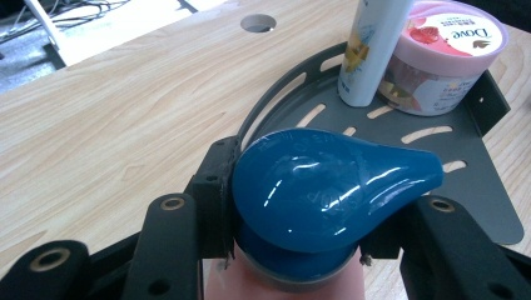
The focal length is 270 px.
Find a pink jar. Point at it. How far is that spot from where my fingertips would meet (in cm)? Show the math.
Where the fingertips would meet: pixel (288, 168), depth ≈ 11.4 cm
Pink jar: pixel (452, 40), depth ≈ 22.6 cm
Forward = object depth − fingertip depth = 22.6 − 11.4 = 11.2 cm
Right of the fingertips ≈ 14.7 cm
Down from the fingertips ≈ -10.0 cm
Straight-line distance = √(forward² + right² + down²) = √(11.2² + 14.7² + (-10.0)²) = 21.0 cm
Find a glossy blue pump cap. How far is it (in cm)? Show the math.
Location: (323, 183)
Opposite edges: (234, 178), (400, 206)
Apparent span = √((400 − 234)² + (206 − 178)²) = 168 px
Actual span ≈ 4.6 cm
Distance from the camera = focal length × actual span ÷ apparent span = 270 × 4.6 ÷ 168 = 7.4 cm
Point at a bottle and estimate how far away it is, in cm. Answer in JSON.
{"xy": [381, 18], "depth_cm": 20.5}
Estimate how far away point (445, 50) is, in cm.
21.9
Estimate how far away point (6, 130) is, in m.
0.27
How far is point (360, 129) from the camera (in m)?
0.26
